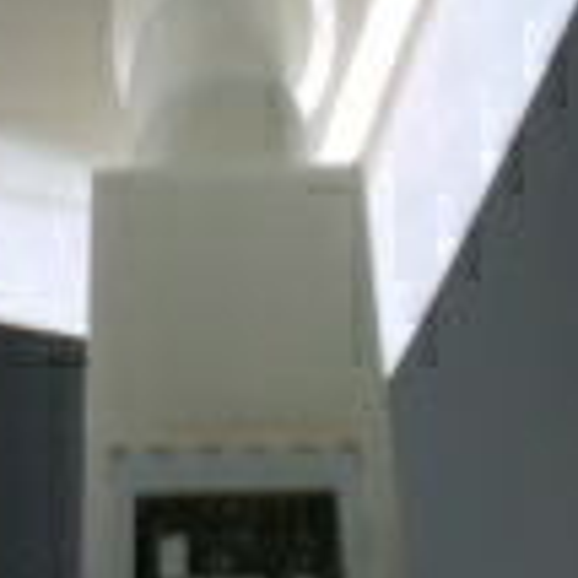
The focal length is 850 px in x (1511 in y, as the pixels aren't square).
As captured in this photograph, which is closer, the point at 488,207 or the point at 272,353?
the point at 272,353

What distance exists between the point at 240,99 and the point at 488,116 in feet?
0.207

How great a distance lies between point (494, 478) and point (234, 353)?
188 millimetres

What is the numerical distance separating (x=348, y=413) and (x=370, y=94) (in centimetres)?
6.0

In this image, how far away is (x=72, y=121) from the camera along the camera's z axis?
0.133 m

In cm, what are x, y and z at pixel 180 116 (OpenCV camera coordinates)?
(-1.1, -1.0, 8.8)

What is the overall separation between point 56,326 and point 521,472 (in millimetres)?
150

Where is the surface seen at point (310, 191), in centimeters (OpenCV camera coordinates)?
(0.2, -0.5, 8.3)

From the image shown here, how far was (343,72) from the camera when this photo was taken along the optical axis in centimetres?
13.2

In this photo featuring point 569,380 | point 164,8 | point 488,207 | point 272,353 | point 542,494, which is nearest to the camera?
point 272,353

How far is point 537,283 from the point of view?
212 mm

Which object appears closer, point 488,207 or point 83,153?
point 83,153

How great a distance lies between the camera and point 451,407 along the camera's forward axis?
233 mm

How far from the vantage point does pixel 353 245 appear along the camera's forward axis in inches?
3.24

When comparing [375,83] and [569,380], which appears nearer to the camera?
[375,83]

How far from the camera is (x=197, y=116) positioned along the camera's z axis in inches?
3.45

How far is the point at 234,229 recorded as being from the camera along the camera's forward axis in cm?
8.1

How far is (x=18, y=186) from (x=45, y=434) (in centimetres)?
9.2

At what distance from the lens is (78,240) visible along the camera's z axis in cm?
14.1

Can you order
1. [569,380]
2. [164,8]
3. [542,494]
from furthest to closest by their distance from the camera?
[542,494]
[569,380]
[164,8]

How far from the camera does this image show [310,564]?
74 mm

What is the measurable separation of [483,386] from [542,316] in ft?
0.064

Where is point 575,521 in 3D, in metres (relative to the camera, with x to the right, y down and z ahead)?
(0.085, 0.039, 0.271)
